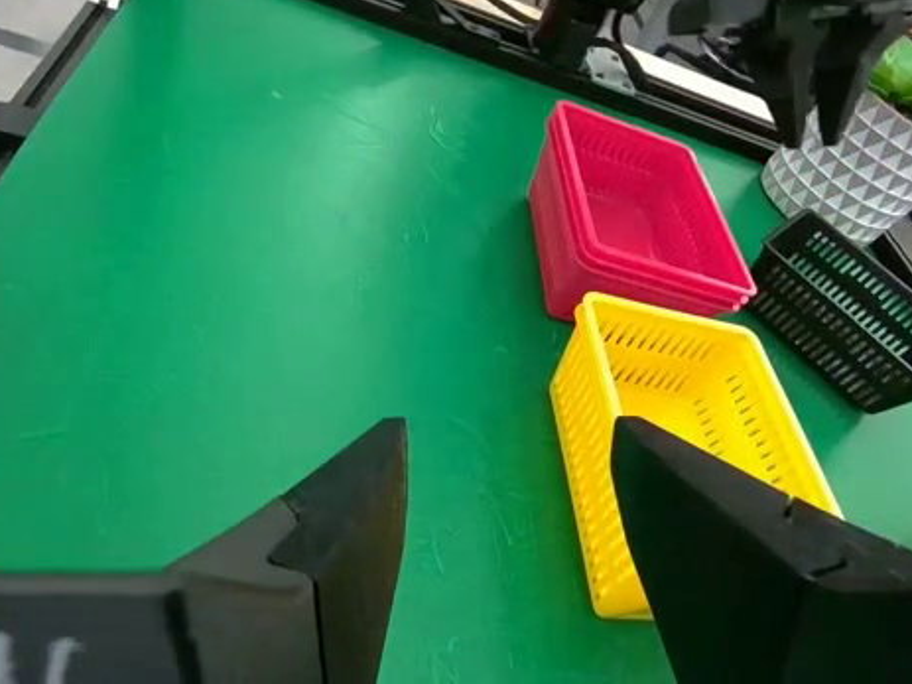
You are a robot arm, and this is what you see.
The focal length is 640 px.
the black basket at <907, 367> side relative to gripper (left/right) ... right
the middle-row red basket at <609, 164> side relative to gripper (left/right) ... right
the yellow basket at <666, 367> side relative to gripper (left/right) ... right
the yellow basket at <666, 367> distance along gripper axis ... 22.8 cm
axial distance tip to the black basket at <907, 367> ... 28.4 cm
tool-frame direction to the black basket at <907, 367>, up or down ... down
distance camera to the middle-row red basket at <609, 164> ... 45.5 cm
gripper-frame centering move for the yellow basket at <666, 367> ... 10.9 cm right; 8.6 cm down
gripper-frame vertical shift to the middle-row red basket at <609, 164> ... 0.8 cm up
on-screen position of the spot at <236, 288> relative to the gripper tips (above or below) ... above
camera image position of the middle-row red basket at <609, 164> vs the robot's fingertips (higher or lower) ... higher
